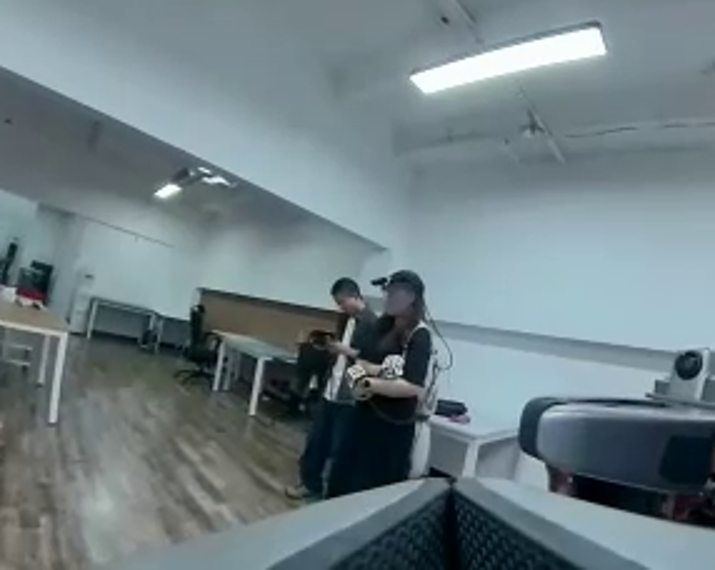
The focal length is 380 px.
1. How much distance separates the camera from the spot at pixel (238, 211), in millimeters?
That's 6574 mm.
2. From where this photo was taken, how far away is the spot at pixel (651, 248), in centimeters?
It's 225.5 cm away.
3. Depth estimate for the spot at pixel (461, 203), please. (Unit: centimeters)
The depth is 357.6 cm.
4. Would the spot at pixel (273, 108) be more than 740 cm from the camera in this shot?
nope
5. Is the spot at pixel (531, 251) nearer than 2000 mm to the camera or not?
nope
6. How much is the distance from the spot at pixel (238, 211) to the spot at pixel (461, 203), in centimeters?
Approximately 431.7 cm.
